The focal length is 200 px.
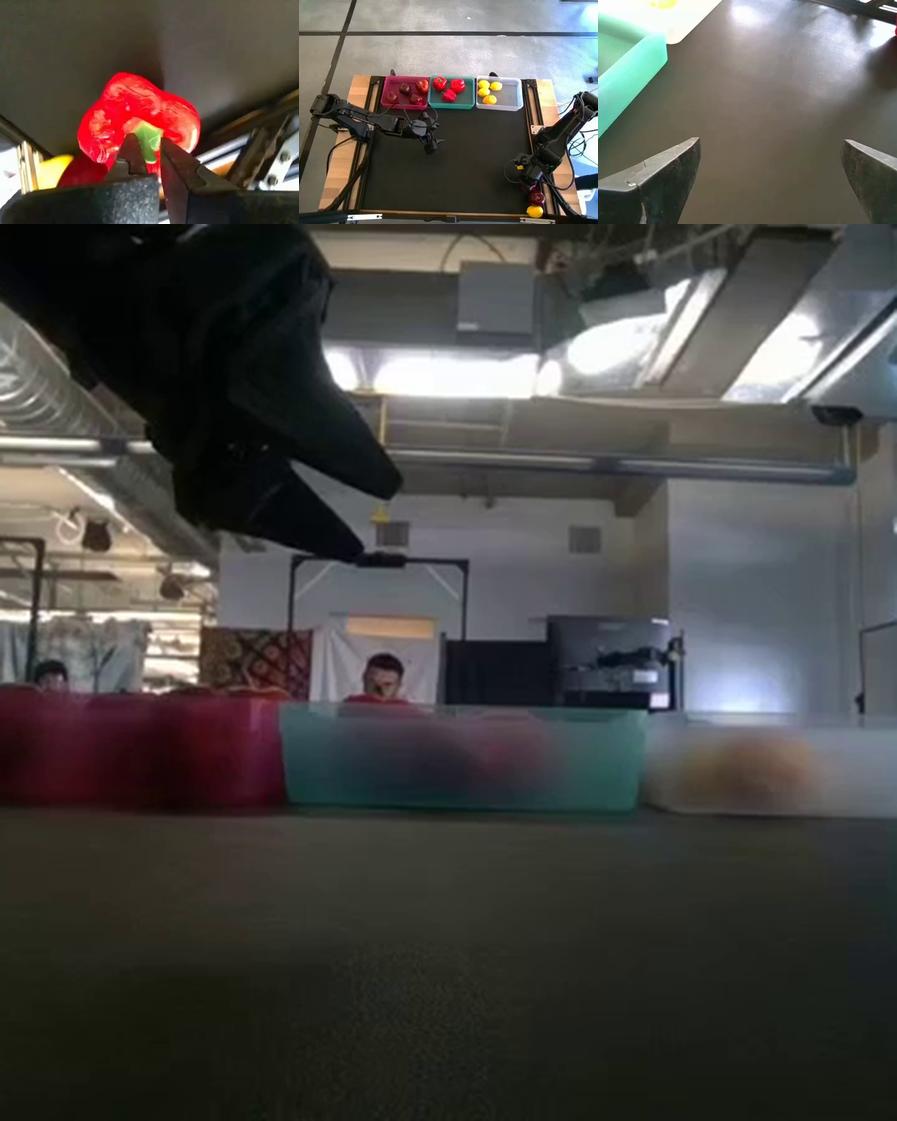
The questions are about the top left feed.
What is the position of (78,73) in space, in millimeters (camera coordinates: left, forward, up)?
(62, 173, 33)

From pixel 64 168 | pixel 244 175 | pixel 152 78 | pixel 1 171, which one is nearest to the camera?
pixel 244 175

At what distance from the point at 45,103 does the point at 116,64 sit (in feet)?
0.283

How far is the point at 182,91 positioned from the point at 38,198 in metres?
0.148

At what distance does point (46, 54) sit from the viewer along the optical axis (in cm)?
16.7

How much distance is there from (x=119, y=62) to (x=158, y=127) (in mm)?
77

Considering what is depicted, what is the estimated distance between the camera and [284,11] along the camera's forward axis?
132 millimetres

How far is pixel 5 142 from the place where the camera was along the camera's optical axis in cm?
22.6

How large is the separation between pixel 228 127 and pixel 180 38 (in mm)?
88

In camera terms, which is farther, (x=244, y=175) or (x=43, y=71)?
(x=43, y=71)

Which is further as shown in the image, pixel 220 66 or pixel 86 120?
pixel 220 66

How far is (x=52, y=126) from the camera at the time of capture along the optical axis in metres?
0.209

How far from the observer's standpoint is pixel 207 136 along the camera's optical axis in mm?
189

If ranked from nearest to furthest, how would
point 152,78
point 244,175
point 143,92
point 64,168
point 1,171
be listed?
point 143,92 → point 244,175 → point 152,78 → point 64,168 → point 1,171

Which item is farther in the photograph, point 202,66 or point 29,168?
point 29,168

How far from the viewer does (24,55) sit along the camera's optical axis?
6.70 inches

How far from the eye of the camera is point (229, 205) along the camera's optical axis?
0.123ft

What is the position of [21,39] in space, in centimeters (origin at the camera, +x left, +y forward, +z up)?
(10.5, 16.3, 6.0)

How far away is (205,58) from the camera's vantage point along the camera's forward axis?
0.505 ft

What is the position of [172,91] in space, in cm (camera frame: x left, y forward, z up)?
(-2.0, 17.2, 1.7)

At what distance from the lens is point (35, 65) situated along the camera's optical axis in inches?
6.85

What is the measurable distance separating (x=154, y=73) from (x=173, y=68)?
16 millimetres

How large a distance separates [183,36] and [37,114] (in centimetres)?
16.0
